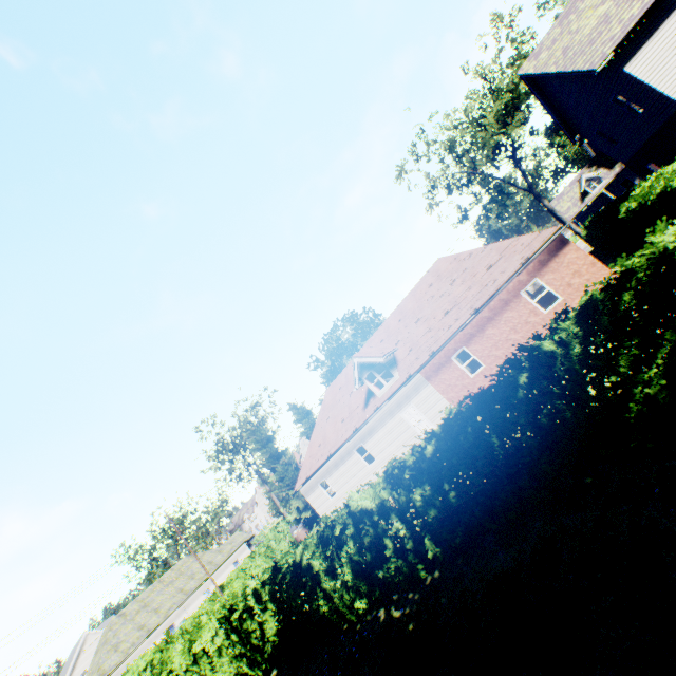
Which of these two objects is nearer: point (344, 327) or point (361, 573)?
point (361, 573)

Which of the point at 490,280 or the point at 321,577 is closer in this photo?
the point at 321,577

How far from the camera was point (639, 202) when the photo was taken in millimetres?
13852

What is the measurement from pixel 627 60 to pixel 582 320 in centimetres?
1584

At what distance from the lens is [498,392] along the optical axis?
19.6ft

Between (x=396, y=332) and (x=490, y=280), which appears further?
(x=396, y=332)

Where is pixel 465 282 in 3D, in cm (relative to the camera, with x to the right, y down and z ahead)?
(753, -328, 1998)

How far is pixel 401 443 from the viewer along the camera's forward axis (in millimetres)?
22312

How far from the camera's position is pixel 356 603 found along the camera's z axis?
8.05 m

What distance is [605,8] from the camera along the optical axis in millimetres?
15117

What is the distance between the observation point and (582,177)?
5034 cm

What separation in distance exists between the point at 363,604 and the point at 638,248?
19.9m

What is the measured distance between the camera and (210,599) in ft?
117

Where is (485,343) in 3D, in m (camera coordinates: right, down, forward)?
(8.08, 0.32, 18.53)

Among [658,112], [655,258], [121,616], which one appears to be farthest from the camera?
[121,616]

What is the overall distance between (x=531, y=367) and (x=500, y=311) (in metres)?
13.2

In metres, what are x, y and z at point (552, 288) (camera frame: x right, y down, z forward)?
(10.49, -2.40, 16.50)

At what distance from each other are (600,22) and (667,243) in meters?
17.7

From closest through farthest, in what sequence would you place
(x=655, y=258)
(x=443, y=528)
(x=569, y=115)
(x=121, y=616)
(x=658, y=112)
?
(x=655, y=258)
(x=443, y=528)
(x=658, y=112)
(x=569, y=115)
(x=121, y=616)

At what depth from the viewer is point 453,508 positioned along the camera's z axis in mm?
6762

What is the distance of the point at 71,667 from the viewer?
59688 mm

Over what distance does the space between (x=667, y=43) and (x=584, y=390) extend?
1683 cm

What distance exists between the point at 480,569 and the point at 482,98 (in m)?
34.2
